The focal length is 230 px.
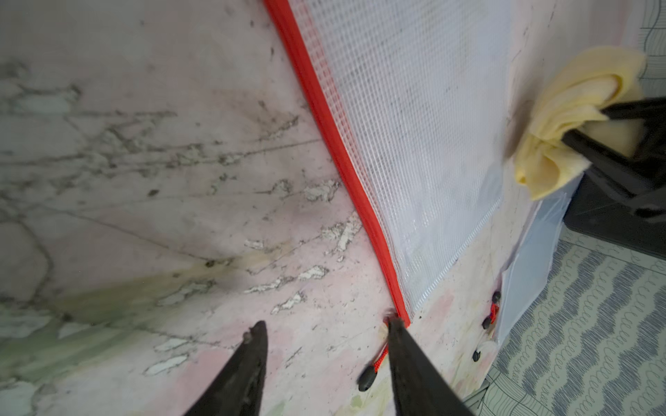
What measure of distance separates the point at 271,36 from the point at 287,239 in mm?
78

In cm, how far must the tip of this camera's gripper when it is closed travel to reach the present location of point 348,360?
9.9

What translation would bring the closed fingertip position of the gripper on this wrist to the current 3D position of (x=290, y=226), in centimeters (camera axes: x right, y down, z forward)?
(-1.8, -4.0, 1.6)

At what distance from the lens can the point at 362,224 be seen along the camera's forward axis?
0.14m

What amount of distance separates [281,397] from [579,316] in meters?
0.72

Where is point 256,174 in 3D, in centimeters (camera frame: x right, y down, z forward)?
(-2.9, -1.1, 9.5)

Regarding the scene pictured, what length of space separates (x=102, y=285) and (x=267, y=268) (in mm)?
57

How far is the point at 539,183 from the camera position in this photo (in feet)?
0.63

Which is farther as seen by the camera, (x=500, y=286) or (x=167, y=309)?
(x=500, y=286)

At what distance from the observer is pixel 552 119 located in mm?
177

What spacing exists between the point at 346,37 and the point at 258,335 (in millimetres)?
116

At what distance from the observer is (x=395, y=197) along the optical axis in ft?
0.48

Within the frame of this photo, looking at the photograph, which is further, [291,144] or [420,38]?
[420,38]

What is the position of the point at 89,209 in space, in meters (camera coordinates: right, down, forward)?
(-0.071, 0.002, 0.070)

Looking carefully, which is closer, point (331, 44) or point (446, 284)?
point (331, 44)

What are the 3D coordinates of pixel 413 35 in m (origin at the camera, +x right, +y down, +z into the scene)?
(0.043, -0.079, 0.117)

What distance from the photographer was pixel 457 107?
15.6 cm

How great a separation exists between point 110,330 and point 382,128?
138 mm

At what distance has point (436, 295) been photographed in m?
0.23

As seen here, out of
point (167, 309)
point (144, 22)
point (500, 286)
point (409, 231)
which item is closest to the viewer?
point (144, 22)

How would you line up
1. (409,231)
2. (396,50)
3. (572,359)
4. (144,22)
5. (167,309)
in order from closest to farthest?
(144,22)
(167,309)
(396,50)
(409,231)
(572,359)

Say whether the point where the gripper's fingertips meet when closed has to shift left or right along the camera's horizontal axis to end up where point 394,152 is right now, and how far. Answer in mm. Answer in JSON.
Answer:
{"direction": "right", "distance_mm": 38}

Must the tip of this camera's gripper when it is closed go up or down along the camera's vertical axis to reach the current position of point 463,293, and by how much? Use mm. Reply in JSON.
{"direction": "down", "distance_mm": 50}

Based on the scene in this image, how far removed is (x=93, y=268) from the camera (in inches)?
2.91

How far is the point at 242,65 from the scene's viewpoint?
8.1 cm

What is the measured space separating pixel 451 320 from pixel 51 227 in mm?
334

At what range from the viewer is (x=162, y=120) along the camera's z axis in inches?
2.88
